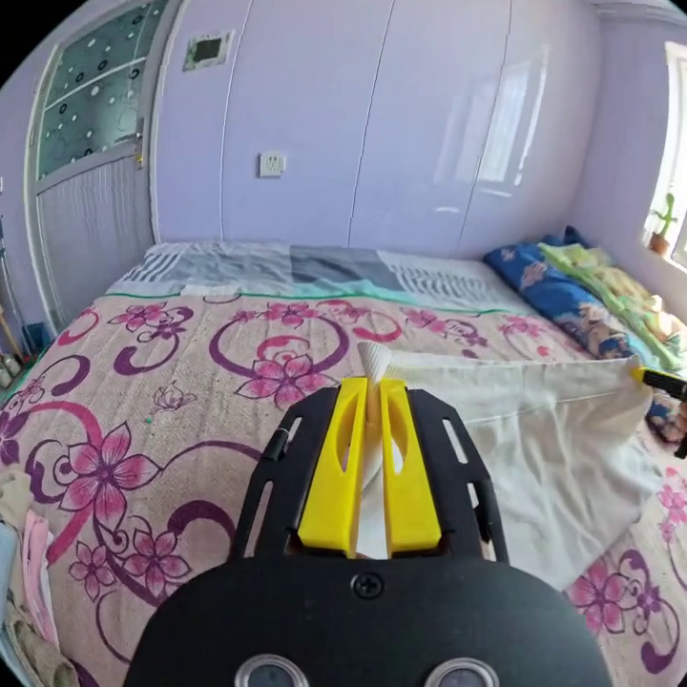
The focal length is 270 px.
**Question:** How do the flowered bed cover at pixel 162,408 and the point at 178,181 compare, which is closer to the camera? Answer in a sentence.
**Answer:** The flowered bed cover at pixel 162,408 is the nearer one.

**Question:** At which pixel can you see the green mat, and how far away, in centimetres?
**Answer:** The camera can't see the green mat from here.

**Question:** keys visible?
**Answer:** Nope

